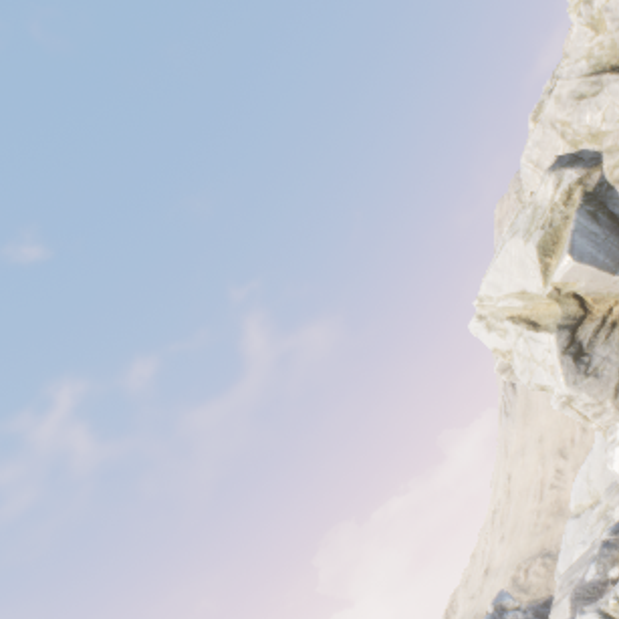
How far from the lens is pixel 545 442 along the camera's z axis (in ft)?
184

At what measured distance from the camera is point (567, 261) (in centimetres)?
2251

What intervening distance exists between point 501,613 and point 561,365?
9.78 metres

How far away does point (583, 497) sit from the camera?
3168cm

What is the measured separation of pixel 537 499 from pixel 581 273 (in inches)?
1368

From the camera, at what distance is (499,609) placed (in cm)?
2360

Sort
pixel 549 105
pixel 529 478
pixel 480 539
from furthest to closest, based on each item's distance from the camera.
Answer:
pixel 480 539 → pixel 529 478 → pixel 549 105

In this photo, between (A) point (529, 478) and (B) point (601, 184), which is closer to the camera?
(B) point (601, 184)

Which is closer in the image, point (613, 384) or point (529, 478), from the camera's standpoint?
point (613, 384)

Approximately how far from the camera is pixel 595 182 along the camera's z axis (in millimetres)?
23609

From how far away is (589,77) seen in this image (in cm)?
2355

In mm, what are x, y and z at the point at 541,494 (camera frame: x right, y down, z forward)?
(19061, 15358, 50779)

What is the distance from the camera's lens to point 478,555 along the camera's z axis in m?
68.6

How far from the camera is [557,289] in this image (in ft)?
78.8

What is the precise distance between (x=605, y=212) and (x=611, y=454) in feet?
29.3

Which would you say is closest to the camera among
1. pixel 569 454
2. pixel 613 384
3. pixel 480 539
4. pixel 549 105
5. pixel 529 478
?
pixel 613 384

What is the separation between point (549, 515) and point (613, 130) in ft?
109

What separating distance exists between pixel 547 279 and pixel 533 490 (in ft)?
116

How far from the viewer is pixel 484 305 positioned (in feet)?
96.9

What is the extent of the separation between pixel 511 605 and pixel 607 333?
1087cm

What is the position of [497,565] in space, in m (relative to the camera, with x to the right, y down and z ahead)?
(16.72, 22.84, 54.25)

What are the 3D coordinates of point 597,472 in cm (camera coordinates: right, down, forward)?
(1427, 817, 3069)

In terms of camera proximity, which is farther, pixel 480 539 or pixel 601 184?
pixel 480 539
